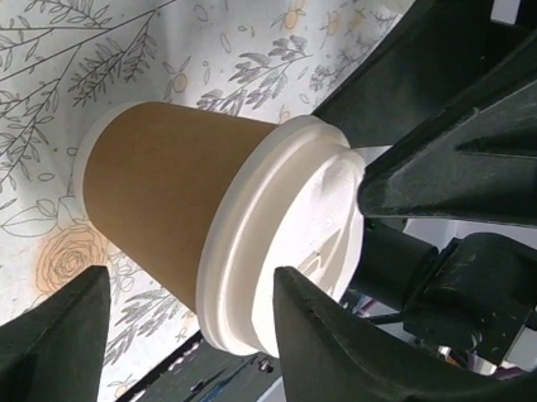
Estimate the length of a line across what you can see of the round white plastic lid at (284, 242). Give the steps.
True span ~ 8.2 cm
Edge pixels: (232, 352), (338, 130)
Span in pixels = sqrt((338 - 232)**2 + (352 - 130)**2) = 246 px
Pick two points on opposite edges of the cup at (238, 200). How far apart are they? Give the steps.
True span ~ 11.0 cm
Edge pixels: (143, 104), (334, 297)
Span in pixels = sqrt((334 - 143)**2 + (297 - 104)**2) = 272 px
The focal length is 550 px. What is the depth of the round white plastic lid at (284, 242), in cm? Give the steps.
Depth = focal length * true span / span in pixels = 550 * 8.2 / 246 = 18.3 cm
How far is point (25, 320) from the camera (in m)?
0.101
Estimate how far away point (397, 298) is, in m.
0.432
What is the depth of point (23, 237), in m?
0.226
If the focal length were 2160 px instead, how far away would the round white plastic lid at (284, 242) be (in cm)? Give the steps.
Depth = focal length * true span / span in pixels = 2160 * 8.2 / 246 = 72.0 cm
